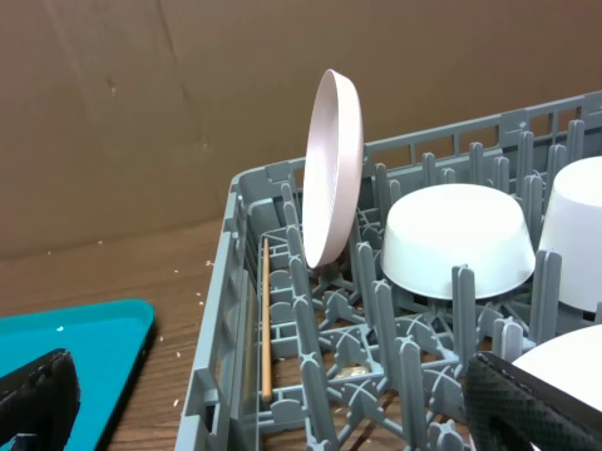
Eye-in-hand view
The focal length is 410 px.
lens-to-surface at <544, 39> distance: 53 cm
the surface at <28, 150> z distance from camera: 59 cm
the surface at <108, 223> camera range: 65 cm
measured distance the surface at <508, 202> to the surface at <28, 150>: 64 cm
